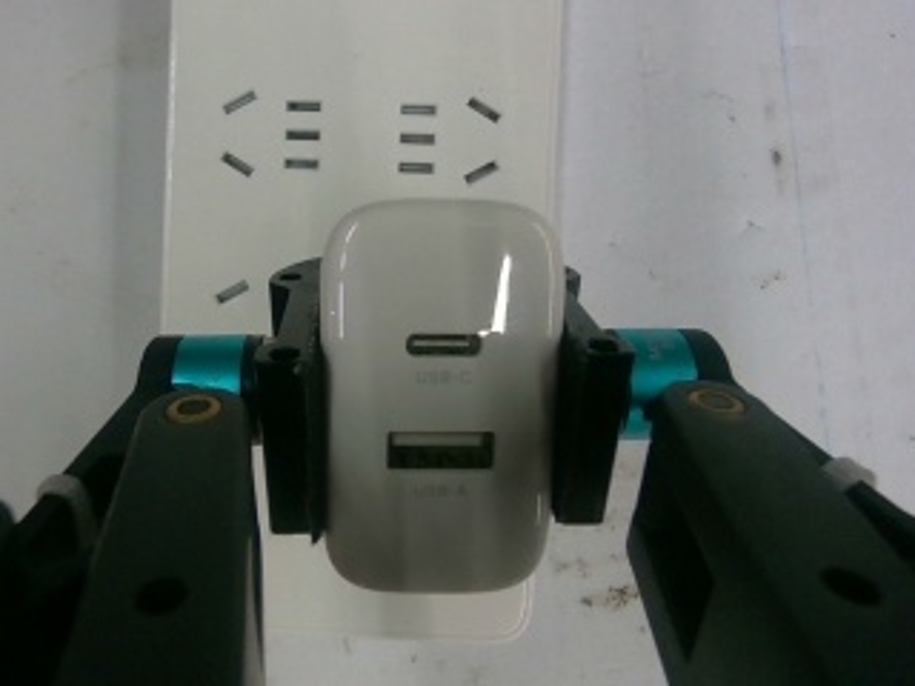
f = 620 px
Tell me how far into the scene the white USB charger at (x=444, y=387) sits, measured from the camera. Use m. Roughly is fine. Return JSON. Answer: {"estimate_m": 0.07}
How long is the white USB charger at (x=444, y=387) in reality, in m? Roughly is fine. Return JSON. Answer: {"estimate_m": 0.05}
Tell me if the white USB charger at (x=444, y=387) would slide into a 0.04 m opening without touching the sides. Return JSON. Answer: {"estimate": true}
